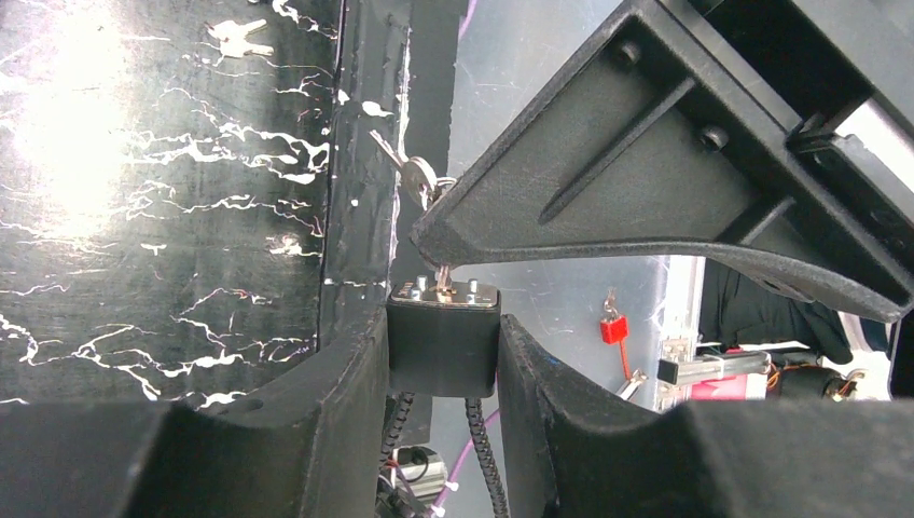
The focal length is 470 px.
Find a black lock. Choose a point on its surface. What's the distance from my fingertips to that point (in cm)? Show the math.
Where the fingertips would meet: at (441, 319), depth ≈ 14.9 cm
Black lock: at (442, 323), depth ≈ 13.2 cm
Ahead = object depth − fingertip depth = 13.2 − 14.9 = -1.7 cm
Right of the fingertips ≈ 0.1 cm
Down from the fingertips ≈ -0.1 cm
Total distance = √(ahead² + right² + down²) = √((-1.7)² + 0.1² + (-0.1)²) = 1.7 cm
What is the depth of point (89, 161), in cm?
33.7
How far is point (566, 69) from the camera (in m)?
0.111
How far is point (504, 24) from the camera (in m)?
0.507
